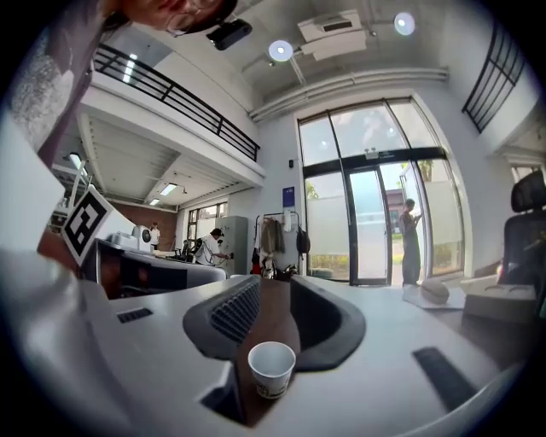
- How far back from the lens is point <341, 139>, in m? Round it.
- Approximately 2.7m.
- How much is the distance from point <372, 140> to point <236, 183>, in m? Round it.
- Looks like 3.7m.
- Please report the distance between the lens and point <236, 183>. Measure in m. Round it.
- It's 3.7m away.
